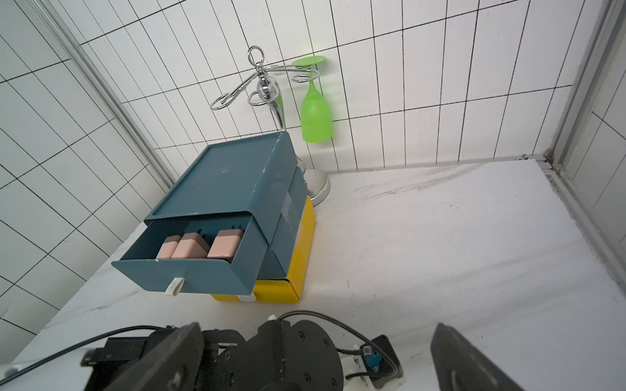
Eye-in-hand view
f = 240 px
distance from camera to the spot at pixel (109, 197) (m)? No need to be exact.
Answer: around 0.76 metres
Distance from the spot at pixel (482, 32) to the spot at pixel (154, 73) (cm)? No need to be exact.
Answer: around 80 centimetres
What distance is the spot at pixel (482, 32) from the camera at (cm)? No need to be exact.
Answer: around 47 centimetres
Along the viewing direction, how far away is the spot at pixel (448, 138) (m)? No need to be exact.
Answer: around 0.61 metres
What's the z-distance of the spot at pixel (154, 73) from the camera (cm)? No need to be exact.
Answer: around 69 centimetres
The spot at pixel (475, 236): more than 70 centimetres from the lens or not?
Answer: no
